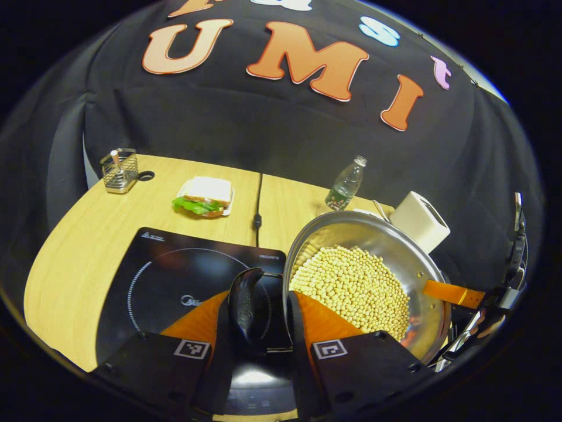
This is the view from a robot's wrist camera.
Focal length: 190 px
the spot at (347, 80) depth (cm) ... 45
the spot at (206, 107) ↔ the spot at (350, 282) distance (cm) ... 67
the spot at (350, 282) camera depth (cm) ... 22
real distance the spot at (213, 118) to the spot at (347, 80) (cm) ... 49
